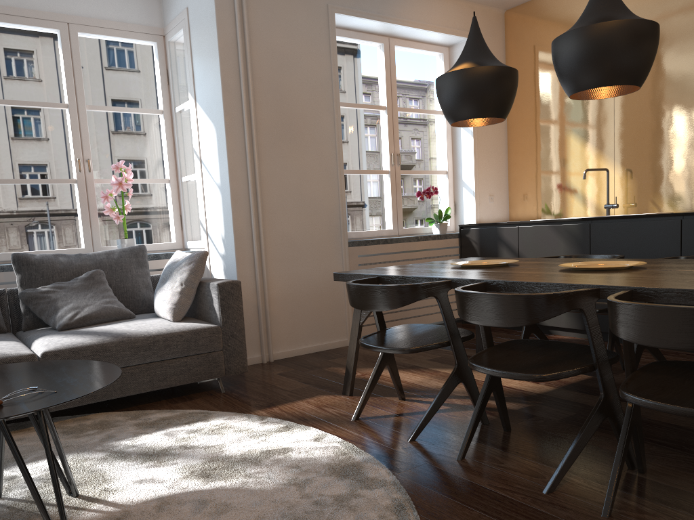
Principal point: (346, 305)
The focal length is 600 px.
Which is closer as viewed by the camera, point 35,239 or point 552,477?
point 552,477

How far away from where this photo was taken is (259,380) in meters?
3.77

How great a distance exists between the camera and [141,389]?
321cm

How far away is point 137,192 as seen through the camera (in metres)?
51.2

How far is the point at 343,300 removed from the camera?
4.64m

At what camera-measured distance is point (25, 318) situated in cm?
359

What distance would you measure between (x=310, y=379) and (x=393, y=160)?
2.27 m

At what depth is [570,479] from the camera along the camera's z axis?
82.2 inches

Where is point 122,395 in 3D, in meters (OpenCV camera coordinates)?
(-1.19, 0.48, 3.16)

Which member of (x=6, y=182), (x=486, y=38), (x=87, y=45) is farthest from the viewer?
(x=87, y=45)

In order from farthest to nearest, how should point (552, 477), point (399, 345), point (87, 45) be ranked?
point (87, 45), point (399, 345), point (552, 477)

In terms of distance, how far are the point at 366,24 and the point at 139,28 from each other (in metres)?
1.74

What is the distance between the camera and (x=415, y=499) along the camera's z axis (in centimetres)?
201

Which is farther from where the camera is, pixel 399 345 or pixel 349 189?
pixel 349 189

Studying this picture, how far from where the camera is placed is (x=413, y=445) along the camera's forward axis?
250cm

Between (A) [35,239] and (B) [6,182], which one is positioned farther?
(A) [35,239]

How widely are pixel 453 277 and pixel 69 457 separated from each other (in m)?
1.81

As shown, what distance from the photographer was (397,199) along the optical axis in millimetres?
5187

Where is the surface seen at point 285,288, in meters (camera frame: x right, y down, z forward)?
(-0.44, -0.12, 4.34)

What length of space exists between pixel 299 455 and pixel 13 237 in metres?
56.3

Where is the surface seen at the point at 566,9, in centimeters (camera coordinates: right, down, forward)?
(181, -245, 496)

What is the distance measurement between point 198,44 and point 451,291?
2.83 metres

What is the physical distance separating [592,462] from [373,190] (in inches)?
2249
